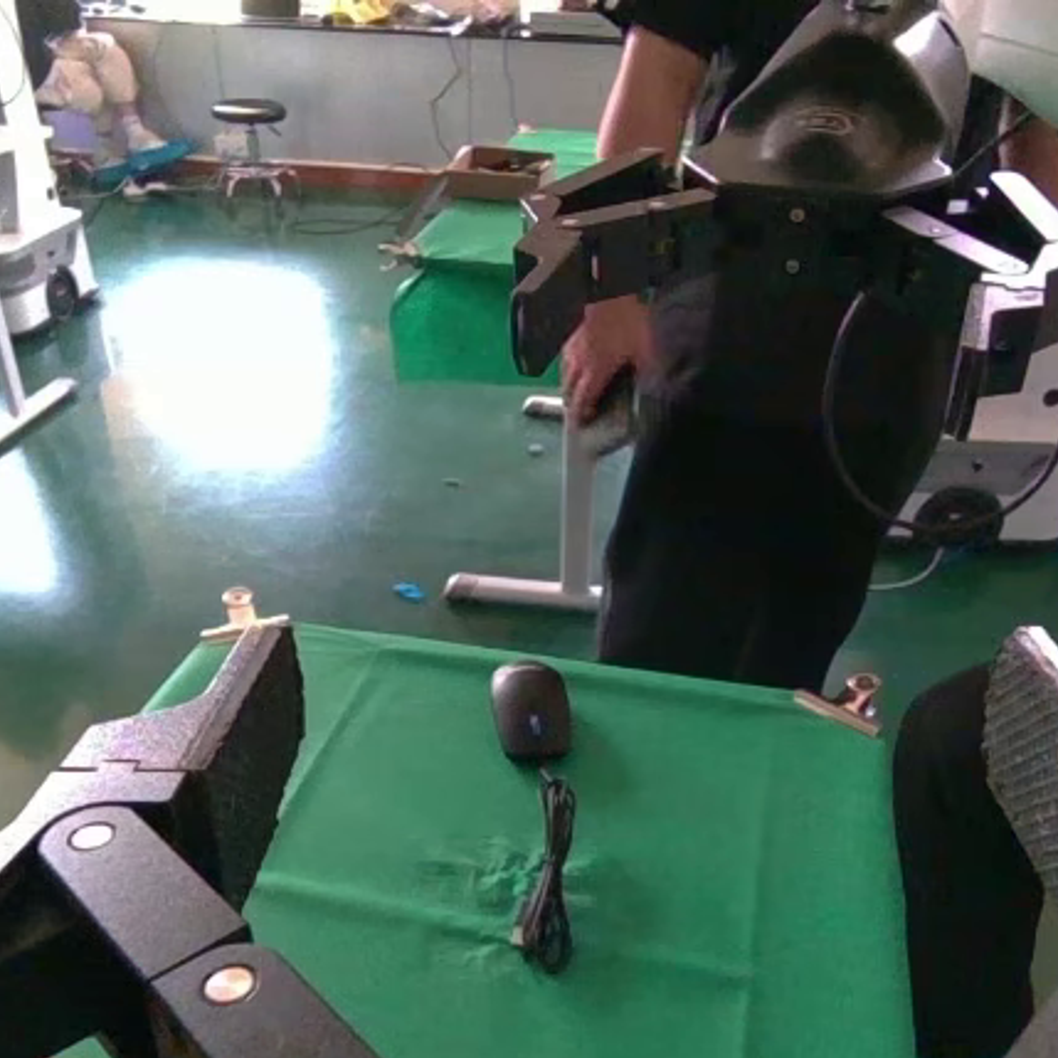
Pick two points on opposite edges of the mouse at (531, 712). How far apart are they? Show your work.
Real size ≈ 8.4 cm
Edge pixels: (531, 662), (531, 765)
Size in the image = 765 − 662 = 103 px
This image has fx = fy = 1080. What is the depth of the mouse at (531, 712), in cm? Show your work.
Distance = focal length × real size ÷ size in the image = 1080 × 8.4 ÷ 103 = 88.1 cm
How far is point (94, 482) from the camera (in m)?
2.602
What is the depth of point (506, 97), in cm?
464.0
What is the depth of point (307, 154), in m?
4.859
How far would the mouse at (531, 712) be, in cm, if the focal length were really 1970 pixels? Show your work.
Distance = focal length × real size ÷ size in the image = 1970 × 8.4 ÷ 103 = 160.7 cm
